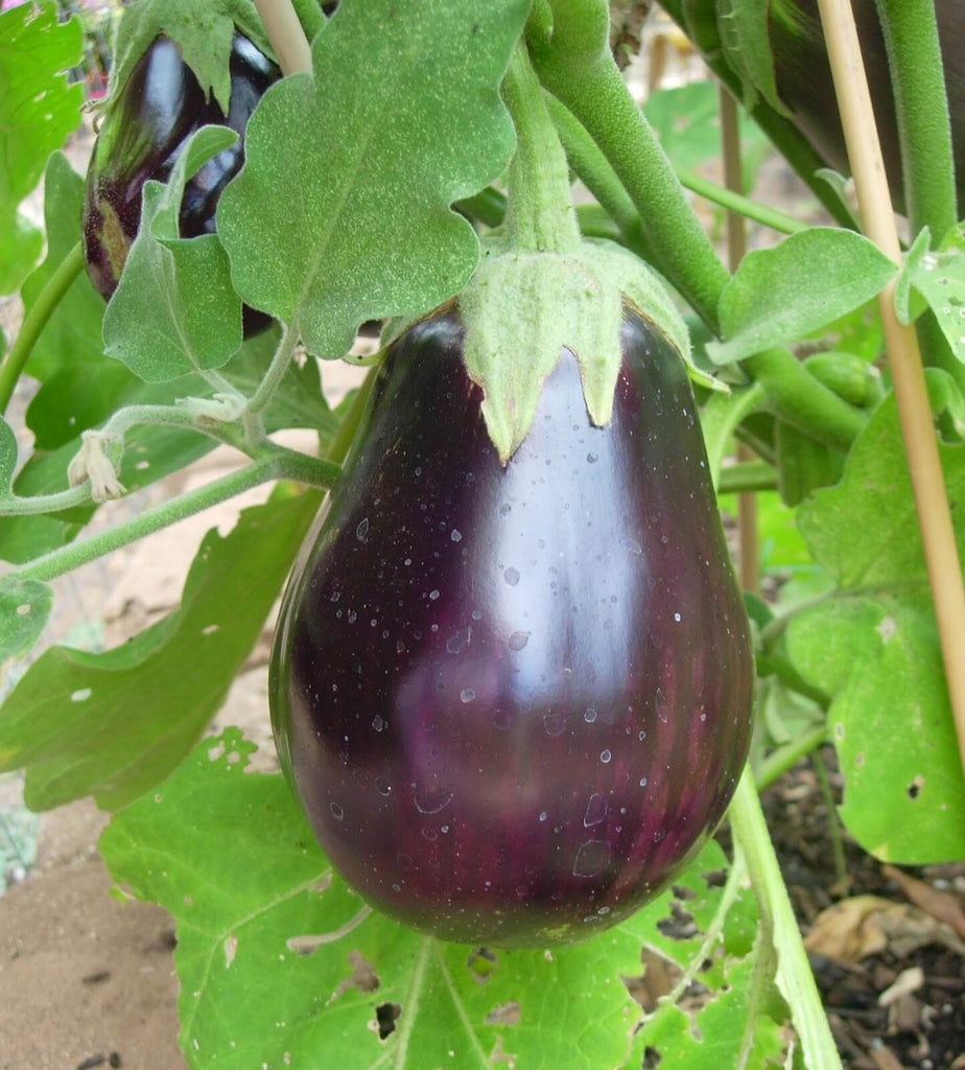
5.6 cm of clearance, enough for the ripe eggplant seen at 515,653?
No.
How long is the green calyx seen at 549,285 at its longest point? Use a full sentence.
The span of the green calyx seen at 549,285 along its longest direction is 9.0 cm.
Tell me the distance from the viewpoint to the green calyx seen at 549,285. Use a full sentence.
From the viewpoint of this photo, the green calyx seen at 549,285 is 39.9 cm away.
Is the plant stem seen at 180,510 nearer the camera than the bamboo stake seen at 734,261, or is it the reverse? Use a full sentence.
The nearer to the camera, of the plant stem seen at 180,510 and the bamboo stake seen at 734,261, is the plant stem.
